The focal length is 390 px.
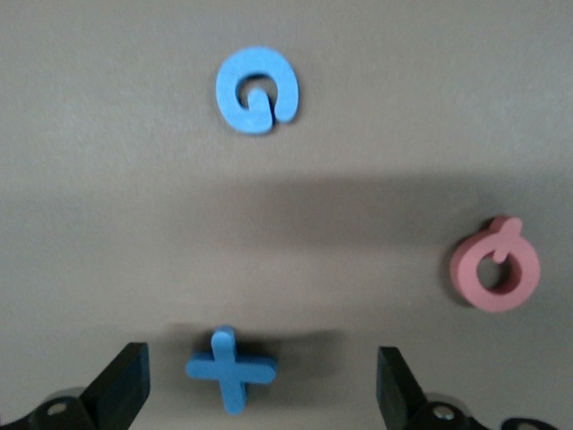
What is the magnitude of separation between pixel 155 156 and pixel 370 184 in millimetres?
89

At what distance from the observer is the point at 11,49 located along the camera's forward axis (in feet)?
0.51

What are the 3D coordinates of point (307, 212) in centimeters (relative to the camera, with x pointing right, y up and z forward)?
(0.9, 0.1, 16.1)

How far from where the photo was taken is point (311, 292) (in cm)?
16.6

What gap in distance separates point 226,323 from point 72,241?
74 millimetres

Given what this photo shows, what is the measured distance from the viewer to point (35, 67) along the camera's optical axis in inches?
6.16

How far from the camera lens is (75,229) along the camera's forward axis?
0.17 metres

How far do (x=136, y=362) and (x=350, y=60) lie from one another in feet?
0.46

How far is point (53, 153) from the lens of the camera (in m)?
0.16

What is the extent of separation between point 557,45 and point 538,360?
0.427 feet

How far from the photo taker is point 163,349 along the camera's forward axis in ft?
0.56

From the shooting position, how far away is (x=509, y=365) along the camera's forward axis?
0.17 meters

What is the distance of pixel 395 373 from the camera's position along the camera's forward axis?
0.417 feet

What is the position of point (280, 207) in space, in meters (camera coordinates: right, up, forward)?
(-0.002, 0.003, 0.161)

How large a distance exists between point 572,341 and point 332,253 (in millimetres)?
111

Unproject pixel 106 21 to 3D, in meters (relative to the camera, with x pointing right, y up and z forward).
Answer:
(-0.071, 0.077, 0.153)

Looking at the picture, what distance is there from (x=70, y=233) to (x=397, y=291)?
0.14 meters

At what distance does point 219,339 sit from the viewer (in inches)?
6.37
